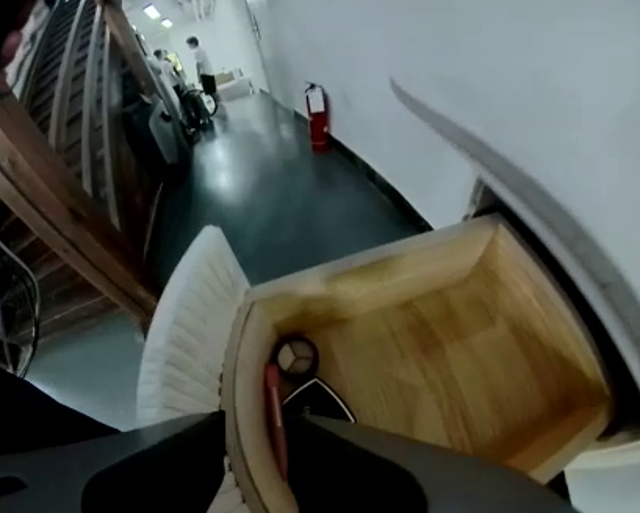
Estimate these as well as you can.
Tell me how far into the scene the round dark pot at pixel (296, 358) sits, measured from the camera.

About 9.9 inches

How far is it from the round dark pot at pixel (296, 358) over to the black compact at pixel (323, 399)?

About 2.2 inches

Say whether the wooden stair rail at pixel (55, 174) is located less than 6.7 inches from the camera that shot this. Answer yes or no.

No

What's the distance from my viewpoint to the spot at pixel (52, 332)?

About 29.8 inches

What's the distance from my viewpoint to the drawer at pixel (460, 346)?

About 10.4 inches

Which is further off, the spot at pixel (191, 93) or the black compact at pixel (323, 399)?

The spot at pixel (191, 93)

